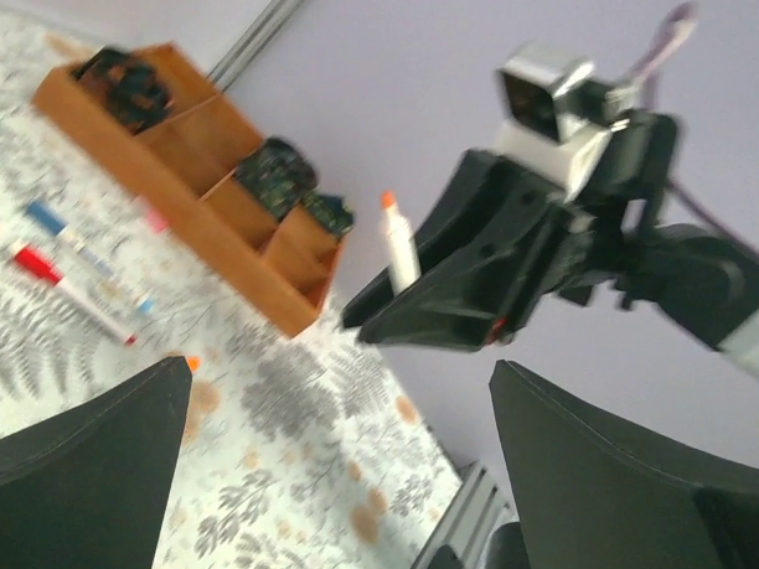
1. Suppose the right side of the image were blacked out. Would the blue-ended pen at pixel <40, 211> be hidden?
No.
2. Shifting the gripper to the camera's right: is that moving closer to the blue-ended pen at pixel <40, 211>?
No.
